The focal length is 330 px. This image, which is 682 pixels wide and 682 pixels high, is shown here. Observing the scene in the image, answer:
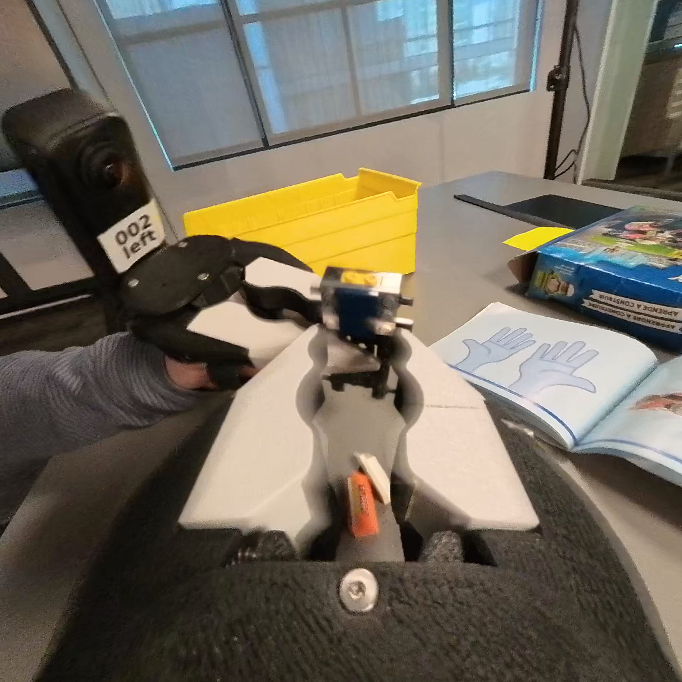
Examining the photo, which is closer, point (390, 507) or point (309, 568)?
point (309, 568)

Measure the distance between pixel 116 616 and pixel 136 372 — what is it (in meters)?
0.23

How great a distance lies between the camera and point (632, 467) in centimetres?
16.5

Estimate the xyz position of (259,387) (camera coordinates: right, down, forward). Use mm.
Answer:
(-24, 14, 100)

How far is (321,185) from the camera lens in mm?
527

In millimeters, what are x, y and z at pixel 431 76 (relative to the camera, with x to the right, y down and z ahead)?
(720, -2055, 2679)

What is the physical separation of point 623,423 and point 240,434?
198mm

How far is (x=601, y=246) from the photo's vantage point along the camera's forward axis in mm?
282

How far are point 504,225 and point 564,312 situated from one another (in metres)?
0.26

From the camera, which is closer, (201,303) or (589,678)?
(589,678)

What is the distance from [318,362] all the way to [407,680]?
9.1 centimetres

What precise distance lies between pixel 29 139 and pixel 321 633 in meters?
0.19

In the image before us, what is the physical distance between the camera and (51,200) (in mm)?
165

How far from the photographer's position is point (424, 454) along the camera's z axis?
74mm

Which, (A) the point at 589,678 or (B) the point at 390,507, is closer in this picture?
(A) the point at 589,678

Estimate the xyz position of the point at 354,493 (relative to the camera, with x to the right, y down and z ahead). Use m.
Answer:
(0.008, 0.087, 0.181)

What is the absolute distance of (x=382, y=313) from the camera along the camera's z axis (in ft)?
0.45

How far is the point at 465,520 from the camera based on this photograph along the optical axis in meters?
0.06

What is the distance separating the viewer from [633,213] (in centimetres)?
32.0

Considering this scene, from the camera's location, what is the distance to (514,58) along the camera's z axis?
107.32 inches

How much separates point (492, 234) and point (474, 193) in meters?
0.25
